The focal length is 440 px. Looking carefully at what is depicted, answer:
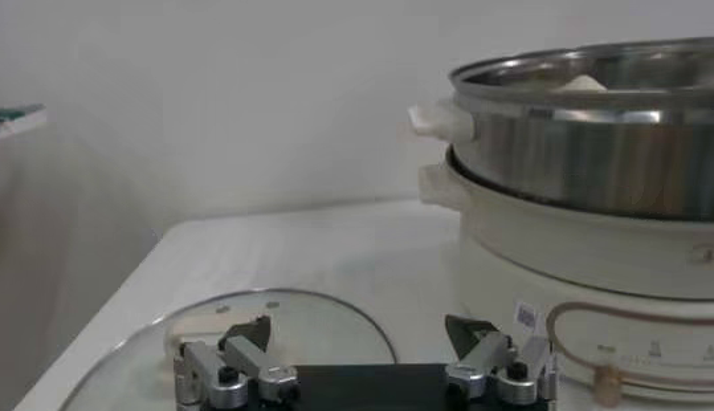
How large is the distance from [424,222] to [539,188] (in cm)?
33.2

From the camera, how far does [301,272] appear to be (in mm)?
525

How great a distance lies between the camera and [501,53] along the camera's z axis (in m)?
0.64

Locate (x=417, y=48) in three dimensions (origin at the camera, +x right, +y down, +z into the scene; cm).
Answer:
(8.5, -22.2, 63.6)

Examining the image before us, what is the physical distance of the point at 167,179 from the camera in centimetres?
70.4

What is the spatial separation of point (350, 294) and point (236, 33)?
41.0 cm

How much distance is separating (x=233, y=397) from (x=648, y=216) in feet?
0.81

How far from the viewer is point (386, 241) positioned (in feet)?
1.90

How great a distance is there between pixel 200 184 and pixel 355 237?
28.8 centimetres

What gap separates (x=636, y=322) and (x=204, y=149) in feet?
1.99

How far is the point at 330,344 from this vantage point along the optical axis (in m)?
0.40

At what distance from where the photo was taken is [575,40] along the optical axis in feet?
2.08

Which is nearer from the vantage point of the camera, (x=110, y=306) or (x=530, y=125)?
(x=530, y=125)

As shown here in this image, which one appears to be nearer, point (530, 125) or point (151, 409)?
point (530, 125)

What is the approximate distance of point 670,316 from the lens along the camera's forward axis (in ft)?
0.91

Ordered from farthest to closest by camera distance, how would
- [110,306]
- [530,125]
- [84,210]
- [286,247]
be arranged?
[84,210] > [286,247] > [110,306] > [530,125]

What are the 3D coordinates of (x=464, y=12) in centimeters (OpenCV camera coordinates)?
(14.6, -26.4, 61.9)

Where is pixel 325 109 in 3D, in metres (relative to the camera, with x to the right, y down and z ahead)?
(-0.049, -0.144, 0.666)

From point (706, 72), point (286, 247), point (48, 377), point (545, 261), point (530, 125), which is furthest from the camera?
point (286, 247)

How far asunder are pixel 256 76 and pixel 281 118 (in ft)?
0.23

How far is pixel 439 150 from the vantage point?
0.69 meters

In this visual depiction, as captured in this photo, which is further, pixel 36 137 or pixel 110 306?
pixel 36 137

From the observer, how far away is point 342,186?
0.71 metres
